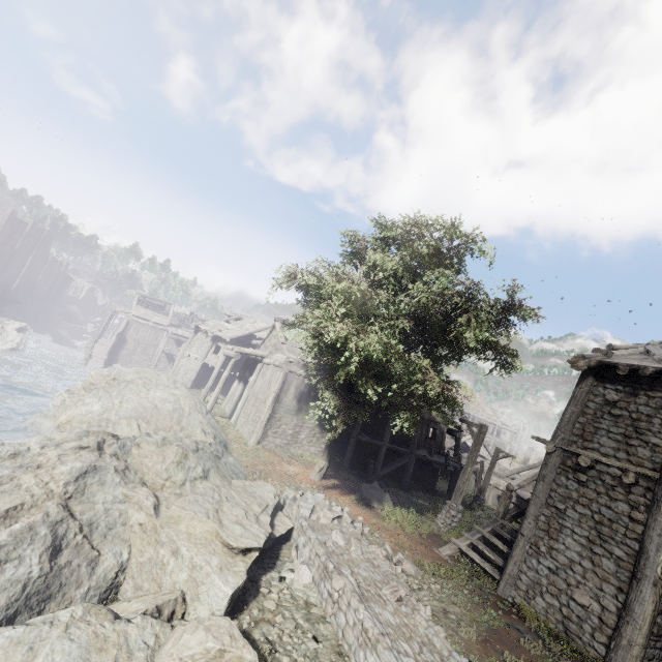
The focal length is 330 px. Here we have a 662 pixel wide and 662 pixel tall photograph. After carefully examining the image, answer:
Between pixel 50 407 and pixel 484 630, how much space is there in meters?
21.3

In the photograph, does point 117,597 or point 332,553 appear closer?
point 117,597

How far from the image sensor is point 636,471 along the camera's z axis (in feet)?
28.3

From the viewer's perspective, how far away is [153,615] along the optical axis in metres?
5.64

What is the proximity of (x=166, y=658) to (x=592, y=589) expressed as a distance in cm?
971

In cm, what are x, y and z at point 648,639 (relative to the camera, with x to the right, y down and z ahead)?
(702, 683, 732)

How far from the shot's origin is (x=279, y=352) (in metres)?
22.8

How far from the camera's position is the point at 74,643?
15.0ft

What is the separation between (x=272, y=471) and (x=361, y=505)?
14.6 ft

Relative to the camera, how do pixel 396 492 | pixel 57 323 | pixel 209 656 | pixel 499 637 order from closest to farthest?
pixel 209 656 < pixel 499 637 < pixel 396 492 < pixel 57 323

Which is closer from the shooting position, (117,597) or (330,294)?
(117,597)

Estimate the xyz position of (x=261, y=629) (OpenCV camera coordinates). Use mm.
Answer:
(-1332, 5691, 6312)

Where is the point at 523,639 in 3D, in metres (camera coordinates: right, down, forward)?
(4.66, 7.46, 8.00)

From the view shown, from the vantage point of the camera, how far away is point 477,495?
23.3m

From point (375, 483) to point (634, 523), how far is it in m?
10.0

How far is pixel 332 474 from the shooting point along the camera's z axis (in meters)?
18.4

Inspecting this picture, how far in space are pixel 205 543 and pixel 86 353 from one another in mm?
41441

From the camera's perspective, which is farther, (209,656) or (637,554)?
(637,554)

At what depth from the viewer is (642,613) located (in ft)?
24.3

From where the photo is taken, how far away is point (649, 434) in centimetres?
884

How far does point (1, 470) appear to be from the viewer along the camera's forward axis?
6609 millimetres

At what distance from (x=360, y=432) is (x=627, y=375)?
14219 mm

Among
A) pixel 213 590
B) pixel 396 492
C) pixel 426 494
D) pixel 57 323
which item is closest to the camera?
pixel 213 590
